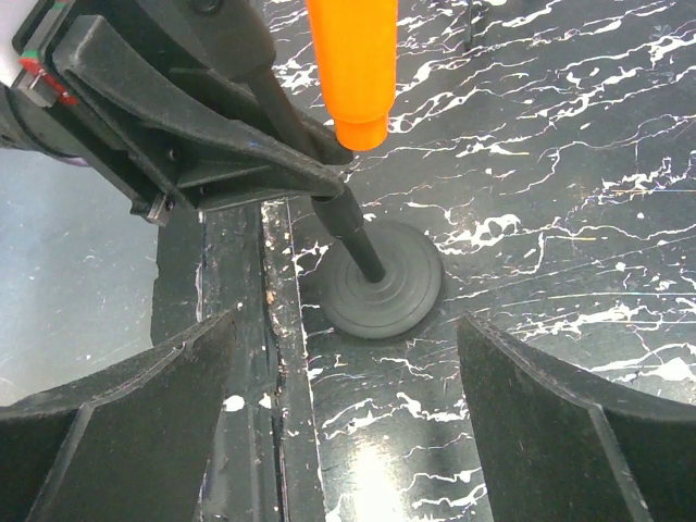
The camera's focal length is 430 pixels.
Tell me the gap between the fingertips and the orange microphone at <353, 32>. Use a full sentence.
The gap between the jaw tips and the orange microphone at <353, 32> is about 10.5 centimetres.

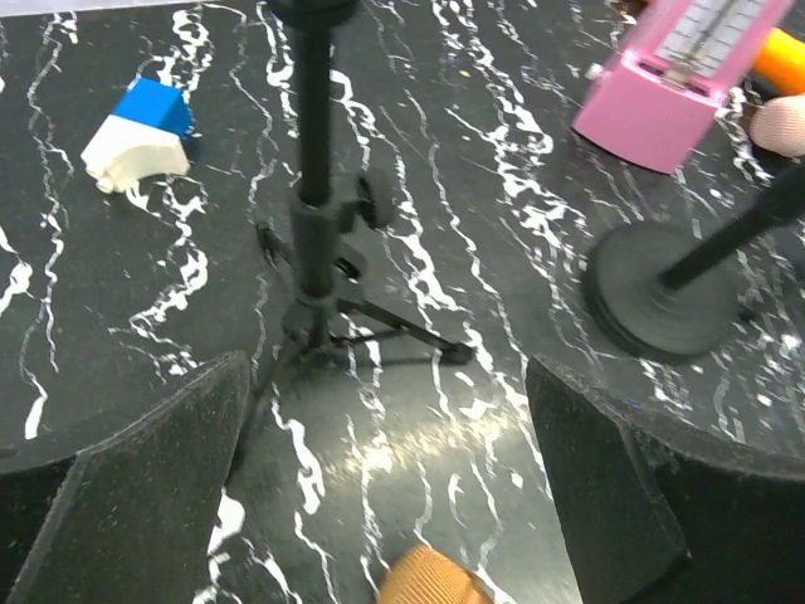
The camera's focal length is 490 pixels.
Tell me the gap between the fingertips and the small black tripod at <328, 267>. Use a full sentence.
The gap between the jaw tips and the small black tripod at <328, 267> is about 6.5 centimetres.

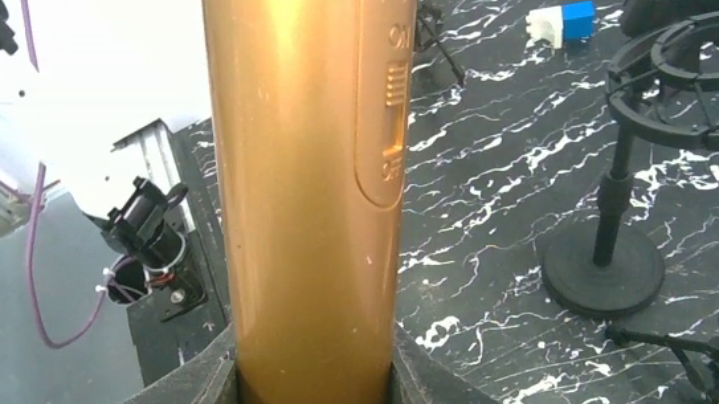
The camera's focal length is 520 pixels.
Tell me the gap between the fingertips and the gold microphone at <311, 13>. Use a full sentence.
The gap between the jaw tips and the gold microphone at <311, 13> is about 9.4 centimetres.

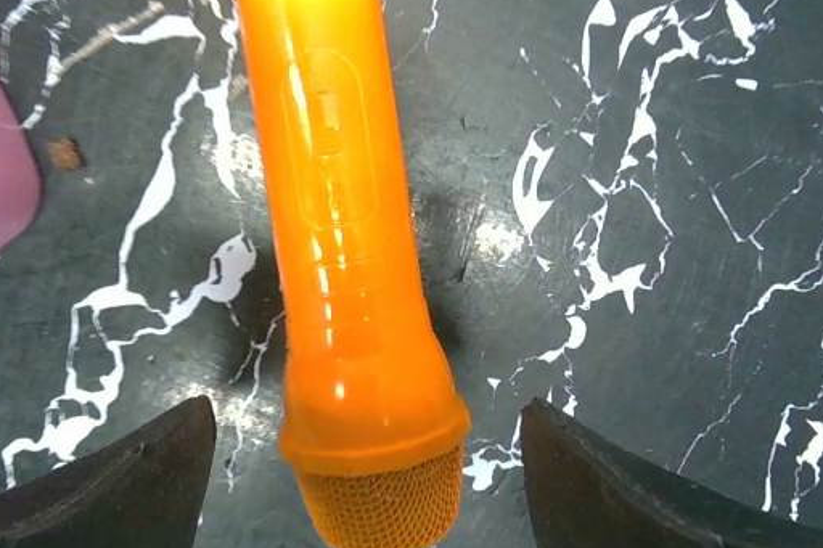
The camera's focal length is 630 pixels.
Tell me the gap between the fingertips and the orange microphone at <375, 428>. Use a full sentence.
The gap between the jaw tips and the orange microphone at <375, 428> is about 0.7 centimetres.

